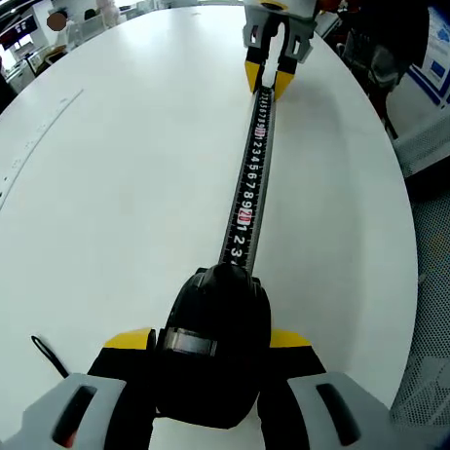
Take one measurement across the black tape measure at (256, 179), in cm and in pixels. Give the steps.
Actual size ~ 2.5 cm
Edge pixels: (240, 176), (267, 181)
Size in the image = sqrt((267 - 240)**2 + (181 - 176)**2) = 27 px
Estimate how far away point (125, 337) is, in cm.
8.6
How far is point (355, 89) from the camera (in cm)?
27.4
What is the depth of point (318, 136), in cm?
21.4
